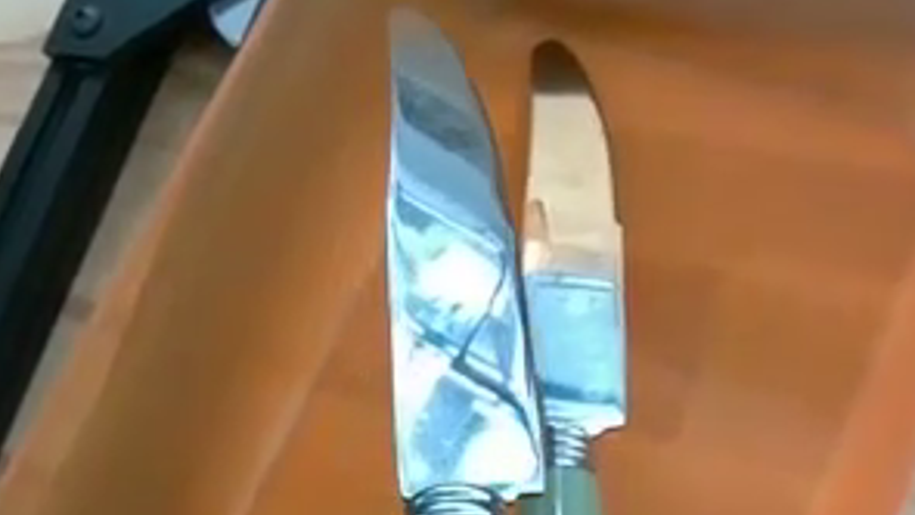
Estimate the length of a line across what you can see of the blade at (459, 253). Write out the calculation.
True size ≈ 1.4 cm
Opposite edges: (390, 257), (514, 251)
Apparent size = √((514 − 390)² + (257 − 251)²) = 124 px
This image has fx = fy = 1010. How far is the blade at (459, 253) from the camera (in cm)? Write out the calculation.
Depth = focal length × true size / apparent size = 1010 × 1.4 / 124 = 11.4 cm
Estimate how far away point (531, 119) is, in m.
0.22
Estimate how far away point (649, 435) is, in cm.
20.3
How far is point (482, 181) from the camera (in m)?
0.12
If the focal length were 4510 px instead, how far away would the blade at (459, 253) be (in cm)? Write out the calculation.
Depth = focal length × true size / apparent size = 4510 × 1.4 / 124 = 50.9 cm
